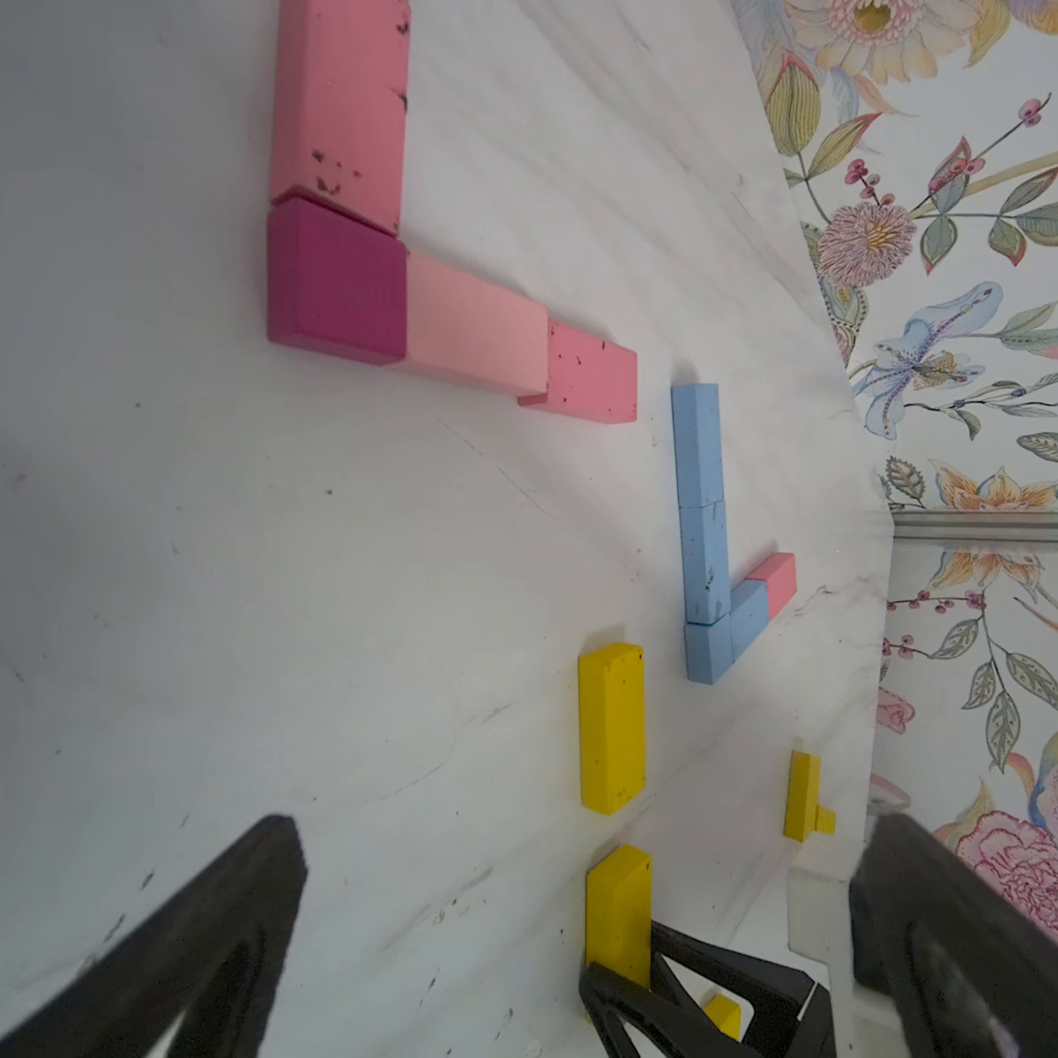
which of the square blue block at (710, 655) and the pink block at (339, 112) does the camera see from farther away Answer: The square blue block is deeper.
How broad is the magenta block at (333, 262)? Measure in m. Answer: Around 0.033m across.
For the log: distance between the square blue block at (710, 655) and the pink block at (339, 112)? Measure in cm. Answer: ~26.9cm
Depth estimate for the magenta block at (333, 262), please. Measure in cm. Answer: 14.4cm.
